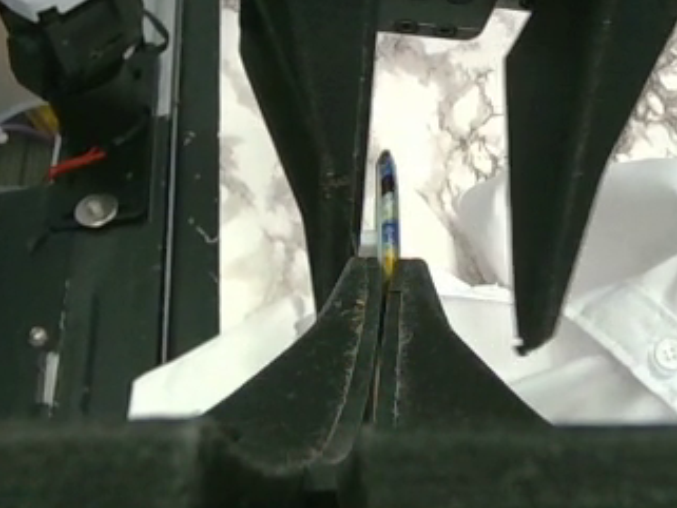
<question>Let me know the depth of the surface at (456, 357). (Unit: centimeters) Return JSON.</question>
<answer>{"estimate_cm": 9.8}</answer>
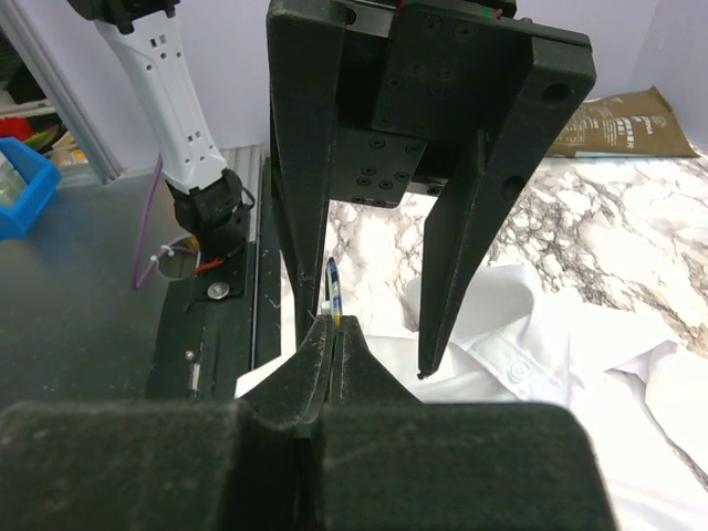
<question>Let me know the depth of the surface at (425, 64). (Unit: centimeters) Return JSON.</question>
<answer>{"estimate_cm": 13.7}</answer>
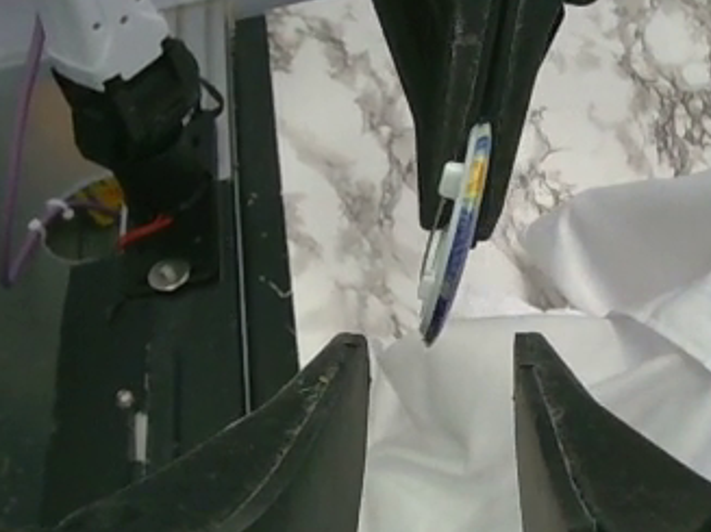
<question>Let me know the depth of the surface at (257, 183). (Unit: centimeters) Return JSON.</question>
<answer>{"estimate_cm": 70.2}</answer>
